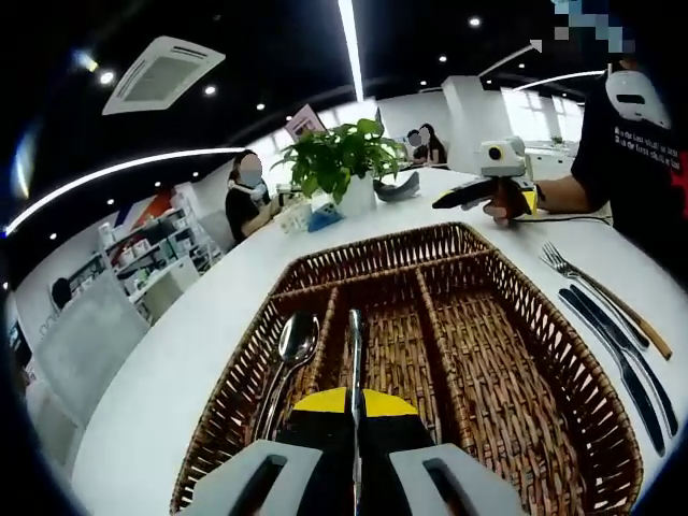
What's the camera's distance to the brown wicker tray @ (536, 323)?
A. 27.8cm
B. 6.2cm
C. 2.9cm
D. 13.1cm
D
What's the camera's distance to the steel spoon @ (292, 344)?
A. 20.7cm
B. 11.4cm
A
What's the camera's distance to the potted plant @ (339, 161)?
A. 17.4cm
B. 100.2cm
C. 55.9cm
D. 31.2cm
C
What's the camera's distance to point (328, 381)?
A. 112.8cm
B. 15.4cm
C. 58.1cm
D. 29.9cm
B
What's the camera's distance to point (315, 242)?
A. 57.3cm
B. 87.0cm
A
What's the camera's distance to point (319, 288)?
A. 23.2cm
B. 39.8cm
A
